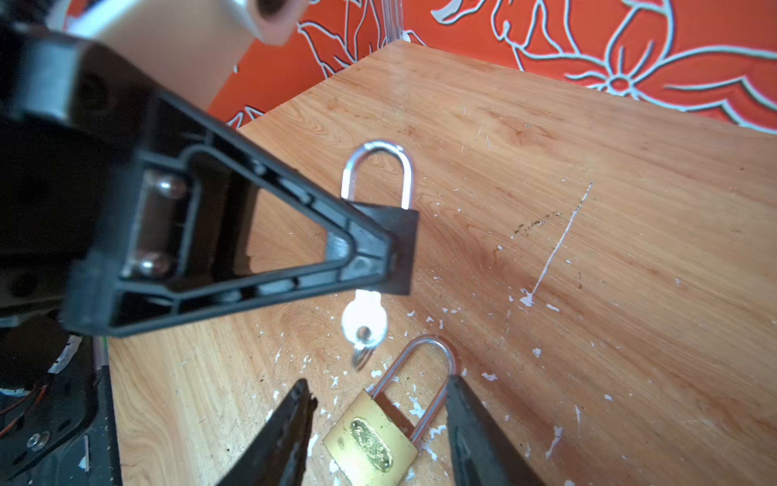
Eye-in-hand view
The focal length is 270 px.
Question: Measure how far the brass padlock at (373, 452) is from the gripper's fingertips. I need it in cm.
Answer: 13.5 cm

Question: how much do we shift the wrist sideways to center the fingers on the small dark padlock at (398, 220)
I need it in cm.
Answer: Right 0.8 cm

Question: The small dark padlock at (398, 220) — how far ahead of the fingertips along the approach axis in cm?
Answer: 2.4 cm

